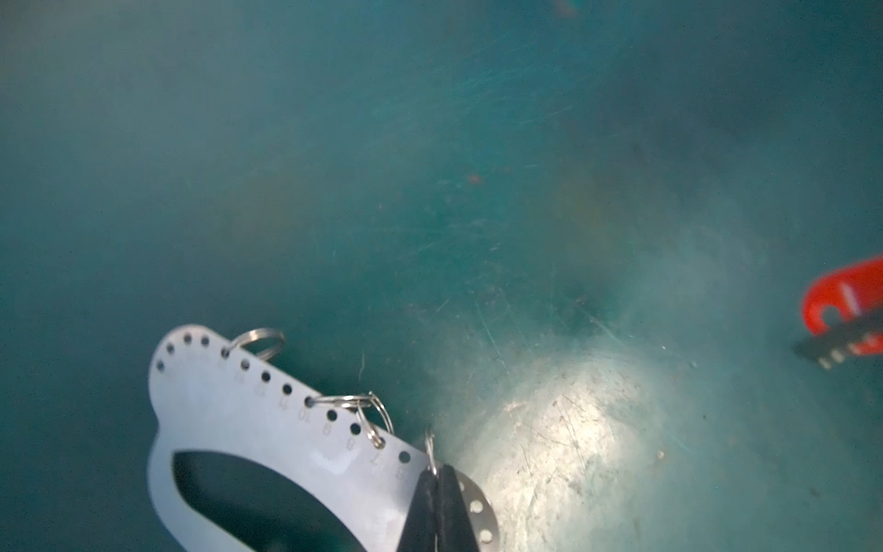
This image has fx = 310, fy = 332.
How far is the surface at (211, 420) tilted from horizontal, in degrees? 10
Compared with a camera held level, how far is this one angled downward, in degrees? 71
